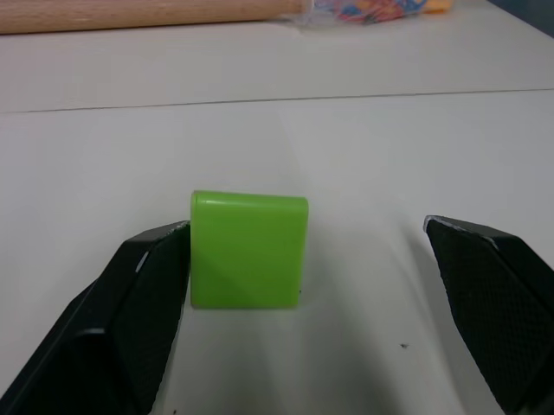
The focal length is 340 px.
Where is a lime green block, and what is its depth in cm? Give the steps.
Pixel: (248, 249)
Edges: (191, 249), (303, 255)
Span in the image = √((303 − 191)² + (255 − 249)²) = 112 px
Physical span ≈ 3.0 cm
Depth = focal length × physical span ÷ span in the image = 340 × 3.0 ÷ 112 = 9.1 cm
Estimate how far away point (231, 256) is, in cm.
9.1
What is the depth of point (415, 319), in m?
0.098
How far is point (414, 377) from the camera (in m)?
0.087
